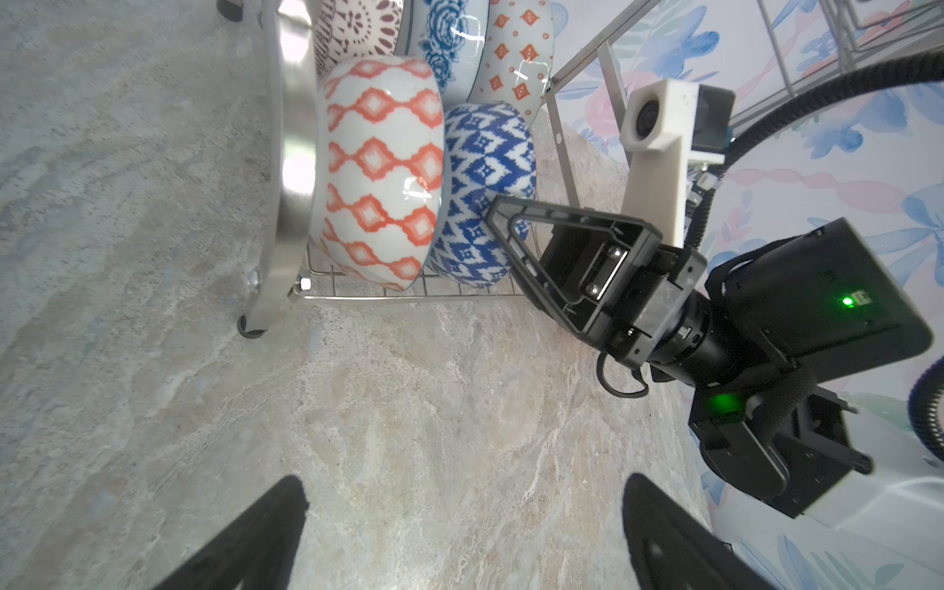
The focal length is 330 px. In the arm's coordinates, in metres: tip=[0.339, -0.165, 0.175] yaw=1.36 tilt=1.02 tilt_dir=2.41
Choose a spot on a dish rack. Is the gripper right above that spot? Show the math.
Dish rack: at (296, 129)
Where the gripper would land: (307, 459)
Gap right in the image ≈ -0.059 m
Gap up in the image ≈ 0.098 m
Image right, in the arm's axes = (cos(yaw), sin(yaw)) = (cos(1.36), sin(1.36)) = (0.209, 0.978)
Image up, in the arm's axes = (-sin(yaw), cos(yaw)) = (-0.978, 0.209)
Move = gap right × image right + gap up × image up = -0.059 × (0.209, 0.978) + 0.098 × (-0.978, 0.209) = (-0.108, -0.037) m
New position = tip + move = (0.339, -0.165) + (-0.108, -0.037) = (0.231, -0.202) m
Distance to move = √((-0.108)² + (-0.037)²) = 0.114 m
Lined up (within 0.02 m)? 0.114 ≥ 0.02, so no
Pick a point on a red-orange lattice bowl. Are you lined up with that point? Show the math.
Red-orange lattice bowl: at (377, 168)
Where the gripper would land: (307, 459)
Gap right in the image ≈ -0.027 m (measured parallel to the ground, though from here the point appears right of the landing spot)
Gap up in the image ≈ 0.108 m
Image right, in the arm's axes = (cos(yaw), sin(yaw)) = (cos(1.36), sin(1.36)) = (0.209, 0.978)
Image up, in the arm's axes = (-sin(yaw), cos(yaw)) = (-0.978, 0.209)
Move = gap right × image right + gap up × image up = -0.027 × (0.209, 0.978) + 0.108 × (-0.978, 0.209) = (-0.111, -0.004) m
New position = tip + move = (0.339, -0.165) + (-0.111, -0.004) = (0.228, -0.169) m
Distance to move = √((-0.111)² + (-0.004)²) = 0.111 m
Lined up (within 0.02 m)? 0.111 ≥ 0.02, so no
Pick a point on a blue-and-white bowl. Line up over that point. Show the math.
Blue-and-white bowl: at (480, 153)
Where the gripper would land: (307, 459)
Gap right in the image ≈ 0.027 m
Gap up in the image ≈ 0.144 m
Image right, in the arm's axes = (cos(yaw), sin(yaw)) = (cos(1.36), sin(1.36)) = (0.209, 0.978)
Image up, in the arm's axes = (-sin(yaw), cos(yaw)) = (-0.978, 0.209)
Move = gap right × image right + gap up × image up = 0.027 × (0.209, 0.978) + 0.144 × (-0.978, 0.209) = (-0.135, 0.057) m
New position = tip + move = (0.339, -0.165) + (-0.135, 0.057) = (0.204, -0.108) m
Distance to move = √((-0.135)² + 0.057²) = 0.147 m
Lined up before moving (within 0.02 m)? 0.147 ≥ 0.02, so no
